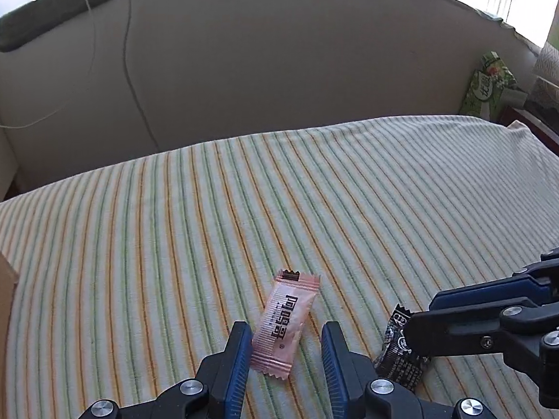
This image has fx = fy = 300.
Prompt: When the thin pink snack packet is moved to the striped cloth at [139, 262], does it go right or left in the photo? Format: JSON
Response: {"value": "left"}

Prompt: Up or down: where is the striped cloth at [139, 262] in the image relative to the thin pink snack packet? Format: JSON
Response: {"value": "up"}

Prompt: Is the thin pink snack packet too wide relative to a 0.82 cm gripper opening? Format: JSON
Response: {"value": true}

